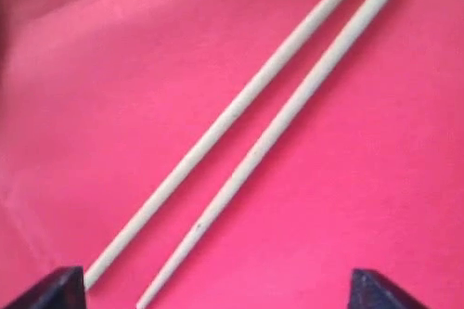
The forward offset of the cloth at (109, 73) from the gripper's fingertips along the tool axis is 12 centimetres.
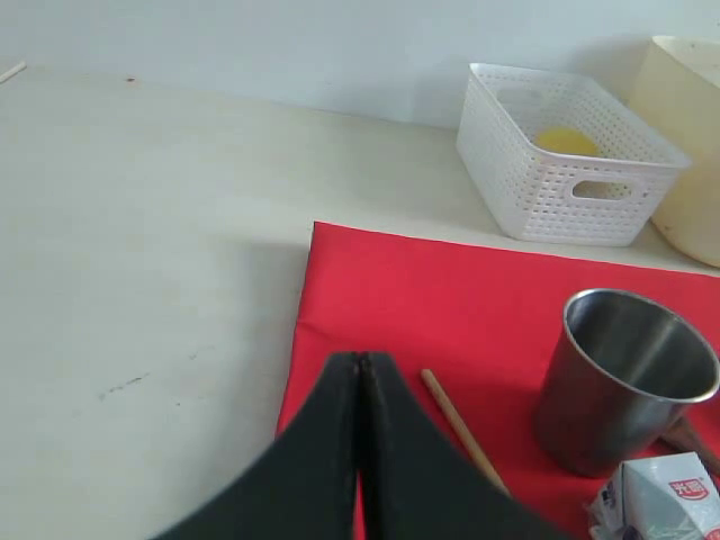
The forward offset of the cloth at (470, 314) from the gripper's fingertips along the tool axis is 25 centimetres.
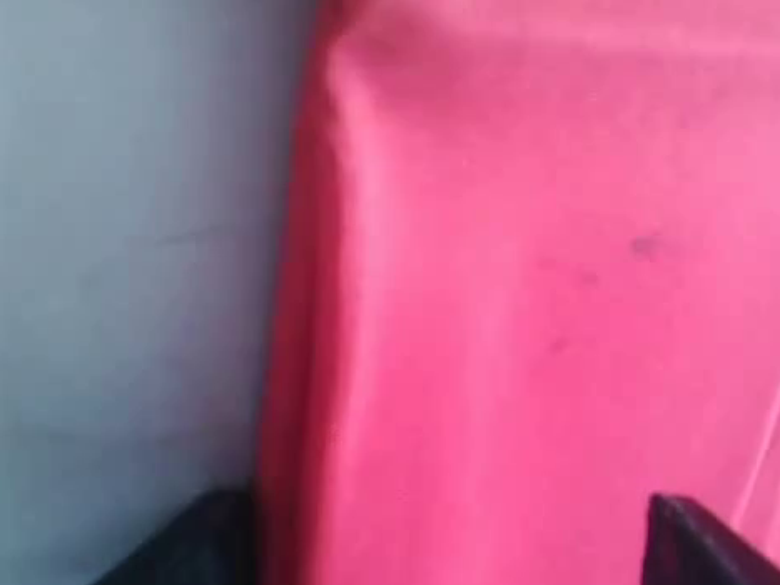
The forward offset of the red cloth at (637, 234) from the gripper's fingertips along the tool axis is 7 centimetres.
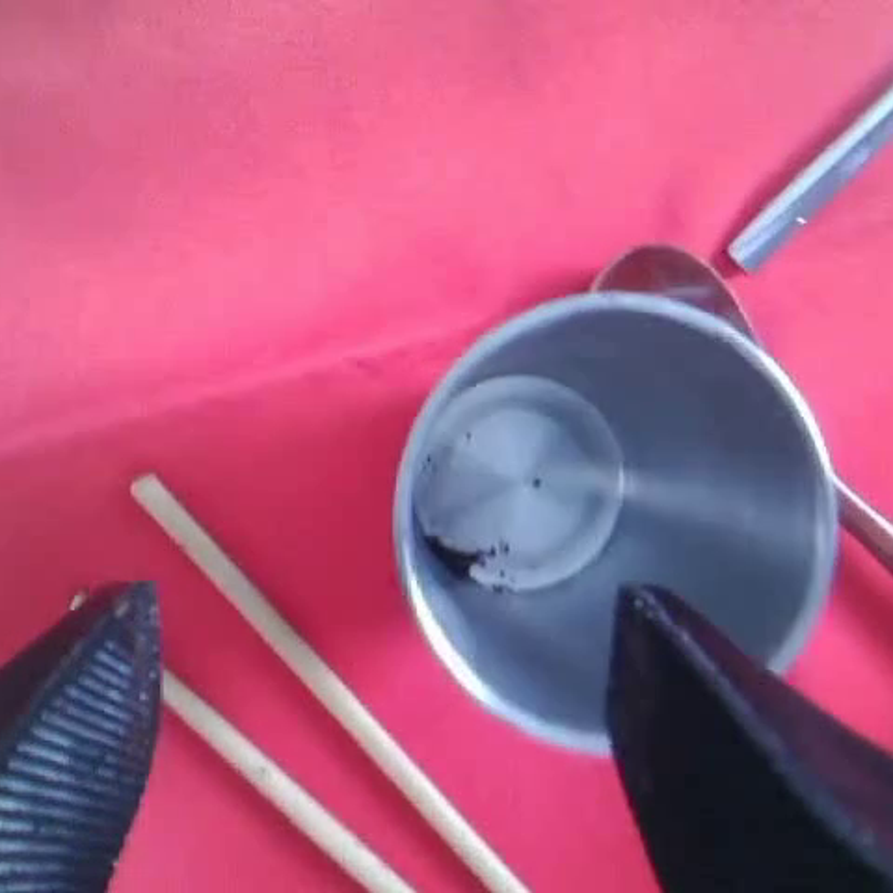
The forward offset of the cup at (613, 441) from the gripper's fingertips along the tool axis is 12 centimetres.
